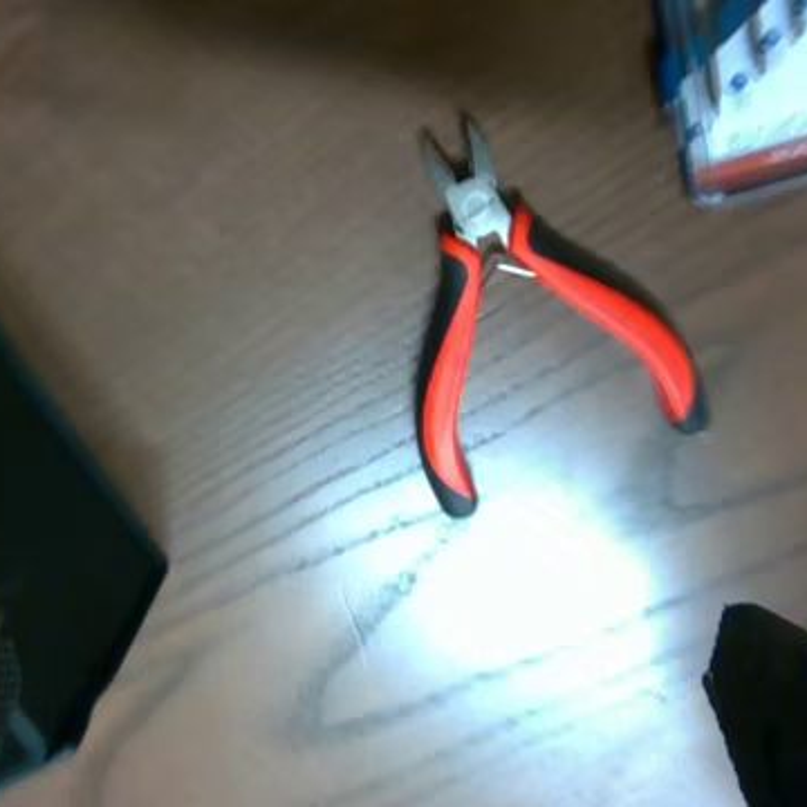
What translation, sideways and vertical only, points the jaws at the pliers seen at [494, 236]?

0.037 m right / 0.029 m up

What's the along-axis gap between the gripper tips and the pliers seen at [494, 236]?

0.127 m

